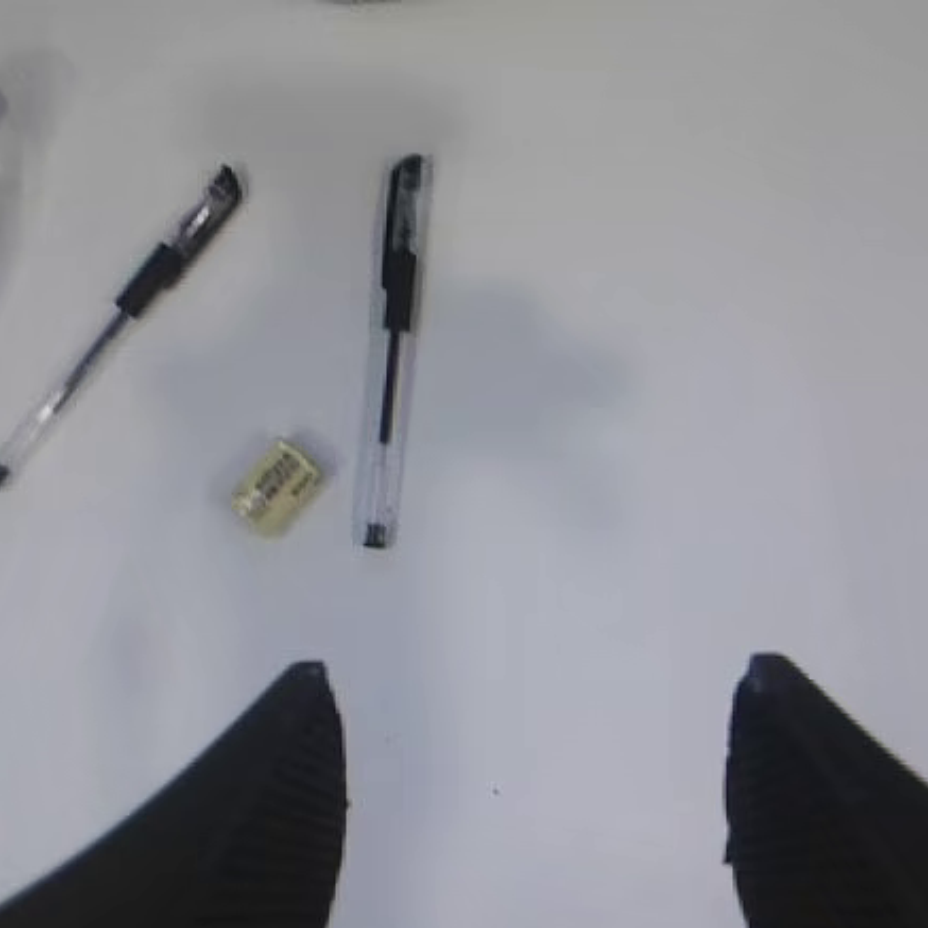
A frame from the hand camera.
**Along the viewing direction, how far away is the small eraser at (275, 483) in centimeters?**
38.5 centimetres

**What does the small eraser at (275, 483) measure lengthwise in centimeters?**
3.4 centimetres

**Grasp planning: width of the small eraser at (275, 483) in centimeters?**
2.3 centimetres

